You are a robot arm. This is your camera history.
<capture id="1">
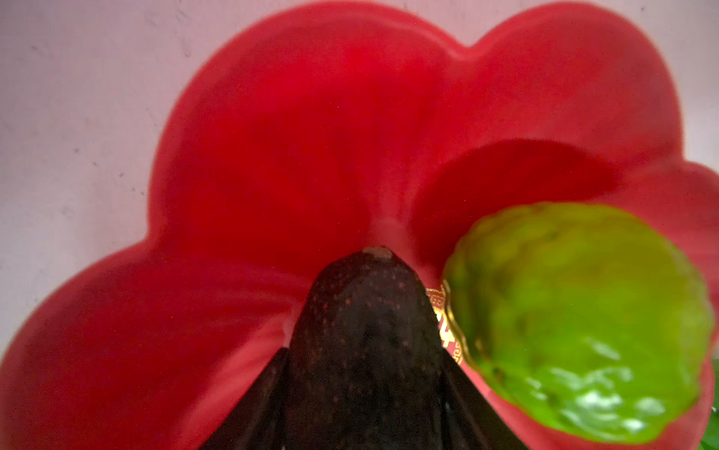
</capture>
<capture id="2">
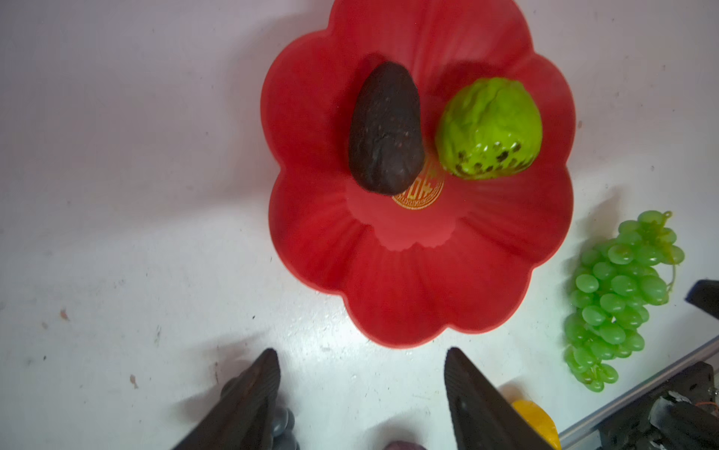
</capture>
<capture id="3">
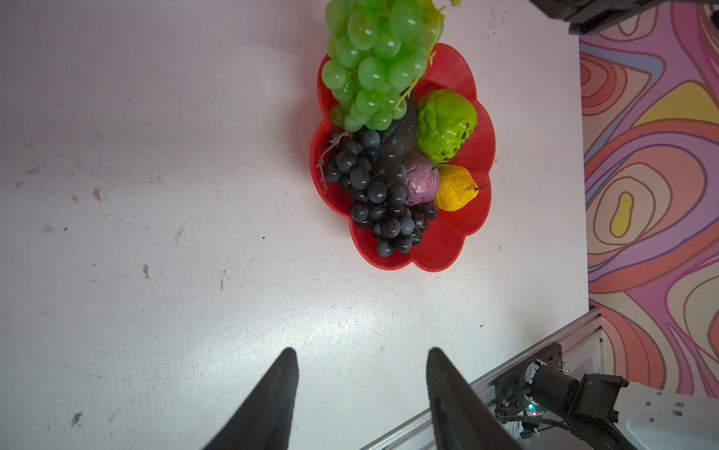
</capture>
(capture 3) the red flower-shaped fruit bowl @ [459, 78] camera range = 311 millimetres
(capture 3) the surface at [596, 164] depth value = 594 millimetres
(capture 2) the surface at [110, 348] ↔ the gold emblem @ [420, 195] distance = 266 millimetres
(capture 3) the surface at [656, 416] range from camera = 296 millimetres
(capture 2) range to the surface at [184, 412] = 198 millimetres
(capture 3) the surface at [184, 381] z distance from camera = 217 millimetres
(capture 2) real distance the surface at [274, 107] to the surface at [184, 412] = 228 millimetres
